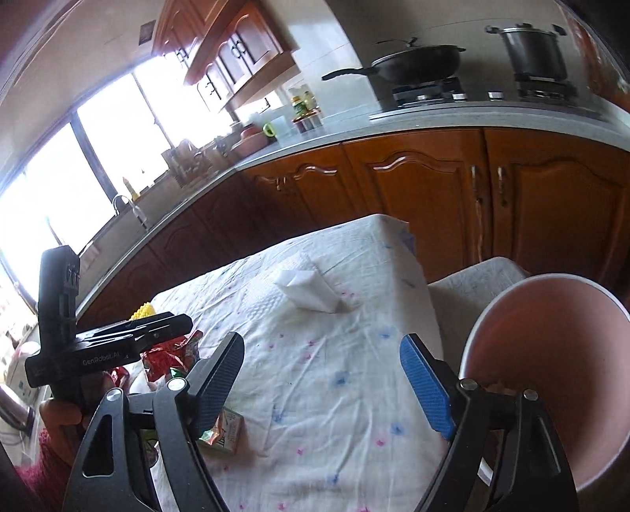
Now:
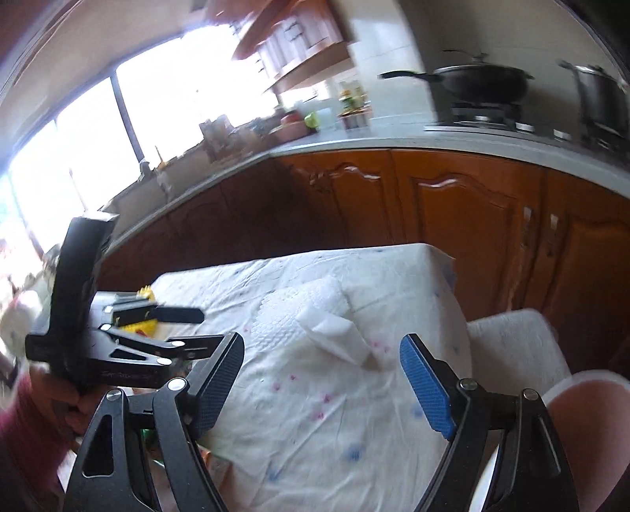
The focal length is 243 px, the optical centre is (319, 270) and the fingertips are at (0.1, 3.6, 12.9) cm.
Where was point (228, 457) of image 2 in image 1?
[238, 413]
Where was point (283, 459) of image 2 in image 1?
[284, 400]
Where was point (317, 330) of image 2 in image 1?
[293, 283]
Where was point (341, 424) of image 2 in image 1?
[326, 359]
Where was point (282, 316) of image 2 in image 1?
[266, 290]
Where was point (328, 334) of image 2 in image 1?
[299, 285]
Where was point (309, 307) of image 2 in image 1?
[284, 271]
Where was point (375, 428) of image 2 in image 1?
[353, 355]
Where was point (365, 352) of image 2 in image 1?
[335, 300]
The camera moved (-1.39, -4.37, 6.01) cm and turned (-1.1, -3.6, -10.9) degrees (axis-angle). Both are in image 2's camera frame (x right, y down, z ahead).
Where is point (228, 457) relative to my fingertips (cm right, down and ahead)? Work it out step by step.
In image 1: (238, 413)
Lens distortion: too large to triangulate
Depth ≈ 16.5 cm
Right of the camera ≈ -8.6 cm
Down from the camera ≈ 17.6 cm
From the fingertips = (right, down, depth) - fingertips = (-8.6, 17.6, 16.5) - (0.1, 3.6, 12.9) = (-8.7, 14.0, 3.6) cm
Is that point where the fingertips would close? no
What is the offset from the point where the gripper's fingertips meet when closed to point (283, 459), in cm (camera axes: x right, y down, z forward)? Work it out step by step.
In image 1: (284, 400)
Lens distortion: too large to triangulate
Depth ≈ 15.8 cm
Right of the camera ≈ -3.1 cm
Down from the camera ≈ 16.0 cm
From the fingertips = (right, down, depth) - fingertips = (-3.1, 16.0, 15.8) - (0.1, 3.6, 12.9) = (-3.2, 12.4, 2.9) cm
Is that point where the fingertips would close? no
